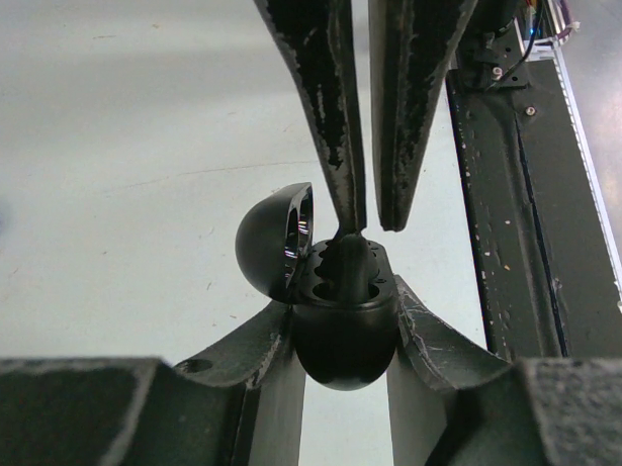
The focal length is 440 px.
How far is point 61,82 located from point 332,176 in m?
0.536

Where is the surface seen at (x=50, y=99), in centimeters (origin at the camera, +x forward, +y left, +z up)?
(50.1, 28.3, 14.6)

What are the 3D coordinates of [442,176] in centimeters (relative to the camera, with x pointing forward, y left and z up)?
(42.2, -13.1, 5.6)

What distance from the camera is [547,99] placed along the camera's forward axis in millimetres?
436

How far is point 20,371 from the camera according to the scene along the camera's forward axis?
3.6 centimetres

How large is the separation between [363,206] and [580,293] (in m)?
0.360

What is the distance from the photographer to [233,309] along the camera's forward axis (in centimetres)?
39.5

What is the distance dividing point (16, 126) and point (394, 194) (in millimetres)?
533

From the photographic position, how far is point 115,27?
53.2cm

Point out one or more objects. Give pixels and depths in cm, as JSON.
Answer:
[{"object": "black case", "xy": [342, 347], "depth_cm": 9.3}, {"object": "black bud", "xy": [354, 269], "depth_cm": 9.4}]

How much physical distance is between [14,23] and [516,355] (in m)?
0.660

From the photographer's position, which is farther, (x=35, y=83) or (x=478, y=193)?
(x=35, y=83)

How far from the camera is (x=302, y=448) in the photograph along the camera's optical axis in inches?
13.71

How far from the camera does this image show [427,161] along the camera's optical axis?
429 mm

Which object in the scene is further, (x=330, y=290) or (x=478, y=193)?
(x=478, y=193)

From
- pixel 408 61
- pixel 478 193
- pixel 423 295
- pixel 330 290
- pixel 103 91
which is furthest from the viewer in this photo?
pixel 103 91

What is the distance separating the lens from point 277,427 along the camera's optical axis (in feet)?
0.244

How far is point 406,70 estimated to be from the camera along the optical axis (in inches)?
2.49
